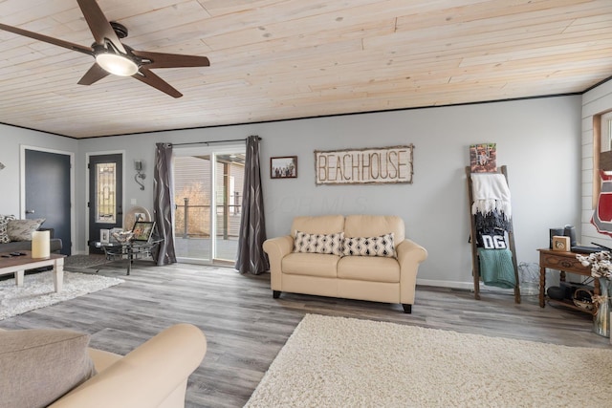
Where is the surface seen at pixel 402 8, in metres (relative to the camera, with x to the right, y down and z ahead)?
(0.64, -1.31, 1.78)

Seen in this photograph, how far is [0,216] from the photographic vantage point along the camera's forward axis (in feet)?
13.8

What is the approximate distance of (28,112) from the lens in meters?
3.96

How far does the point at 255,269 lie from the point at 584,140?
15.1 ft

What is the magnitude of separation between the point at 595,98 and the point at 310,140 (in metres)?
3.40

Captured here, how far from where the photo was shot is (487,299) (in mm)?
3170

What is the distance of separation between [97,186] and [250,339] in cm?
531

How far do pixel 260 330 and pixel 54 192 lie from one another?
18.0 ft

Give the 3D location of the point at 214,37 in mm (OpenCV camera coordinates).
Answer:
(-720, -1311, 2100)

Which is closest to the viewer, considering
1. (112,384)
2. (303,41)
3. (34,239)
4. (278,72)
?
(112,384)

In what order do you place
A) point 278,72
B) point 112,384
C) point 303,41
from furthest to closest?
point 278,72
point 303,41
point 112,384

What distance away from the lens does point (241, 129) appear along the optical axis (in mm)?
4570

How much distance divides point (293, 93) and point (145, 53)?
66.8 inches

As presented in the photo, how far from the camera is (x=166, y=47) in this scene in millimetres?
2232

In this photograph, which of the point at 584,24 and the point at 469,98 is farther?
the point at 469,98

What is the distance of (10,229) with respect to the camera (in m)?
4.11

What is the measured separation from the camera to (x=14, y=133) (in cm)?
465

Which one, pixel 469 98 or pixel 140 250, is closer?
pixel 469 98

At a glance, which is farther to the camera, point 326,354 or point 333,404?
point 326,354

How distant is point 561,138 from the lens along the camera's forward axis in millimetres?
3275

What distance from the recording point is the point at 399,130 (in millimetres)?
3816

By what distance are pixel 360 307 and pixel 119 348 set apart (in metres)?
2.25

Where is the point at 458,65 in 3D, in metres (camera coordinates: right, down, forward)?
(1.47, -1.33, 2.56)
